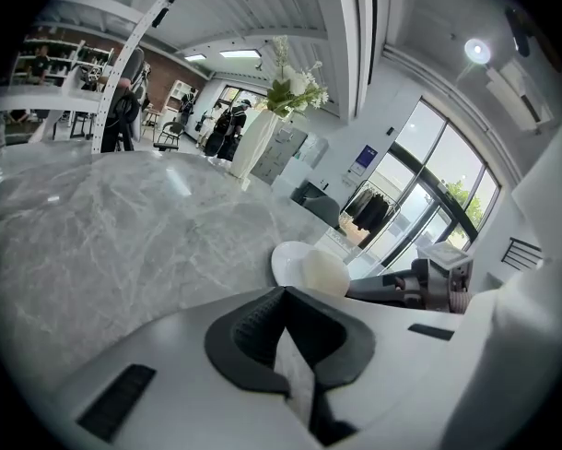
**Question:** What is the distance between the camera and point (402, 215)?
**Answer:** approx. 264 centimetres

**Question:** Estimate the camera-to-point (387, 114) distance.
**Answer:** approx. 209 centimetres

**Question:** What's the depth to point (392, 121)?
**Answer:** approx. 209 centimetres

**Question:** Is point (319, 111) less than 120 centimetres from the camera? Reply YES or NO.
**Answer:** NO

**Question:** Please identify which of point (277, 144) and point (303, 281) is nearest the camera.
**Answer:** point (303, 281)

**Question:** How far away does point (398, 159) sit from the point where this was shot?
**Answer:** approx. 238 centimetres

